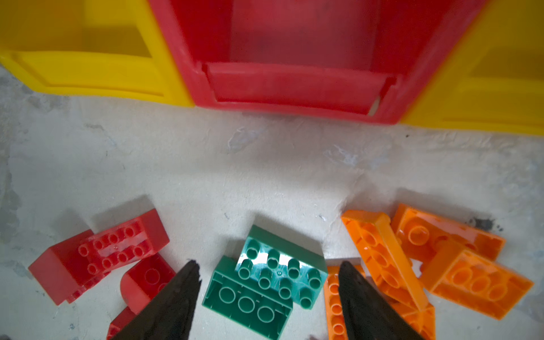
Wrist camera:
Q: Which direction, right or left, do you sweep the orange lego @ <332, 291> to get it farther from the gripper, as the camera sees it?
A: right
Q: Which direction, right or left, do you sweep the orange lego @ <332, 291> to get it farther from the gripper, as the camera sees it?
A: right
